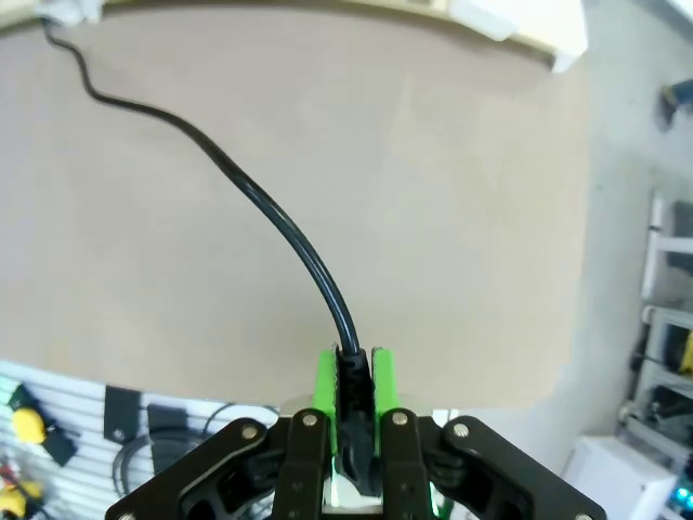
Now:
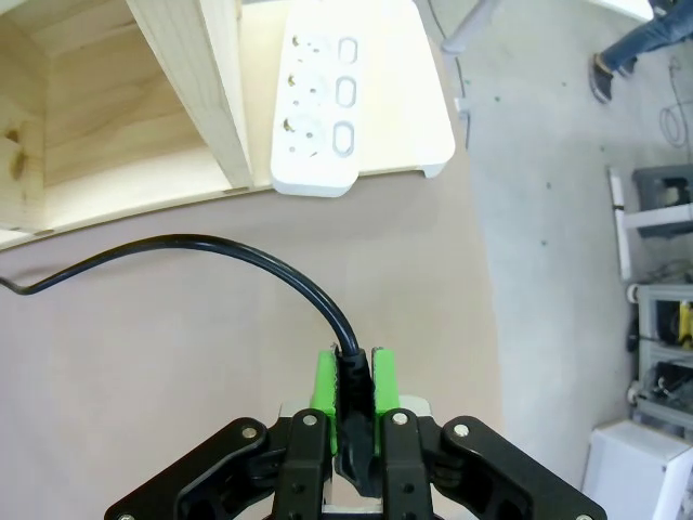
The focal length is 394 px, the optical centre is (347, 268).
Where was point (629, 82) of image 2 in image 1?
[688, 120]
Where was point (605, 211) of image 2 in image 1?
[641, 230]
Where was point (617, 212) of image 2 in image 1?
[652, 233]
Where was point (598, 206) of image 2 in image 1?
[635, 223]
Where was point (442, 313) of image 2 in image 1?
[547, 184]
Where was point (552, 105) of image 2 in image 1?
[617, 116]
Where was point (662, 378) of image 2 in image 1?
[657, 403]
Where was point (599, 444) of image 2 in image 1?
[583, 451]
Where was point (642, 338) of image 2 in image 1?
[647, 358]
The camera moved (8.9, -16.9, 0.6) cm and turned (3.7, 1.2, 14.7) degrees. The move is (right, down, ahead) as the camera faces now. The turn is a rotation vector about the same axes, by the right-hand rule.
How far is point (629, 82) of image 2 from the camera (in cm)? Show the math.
Match in image 1: (688, 120)
Lens distortion: too large to triangulate
Depth by eye ~ 157.9 cm
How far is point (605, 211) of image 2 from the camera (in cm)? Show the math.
Match in image 1: (641, 230)
Lens distortion: too large to triangulate
Depth by eye ~ 149.9 cm
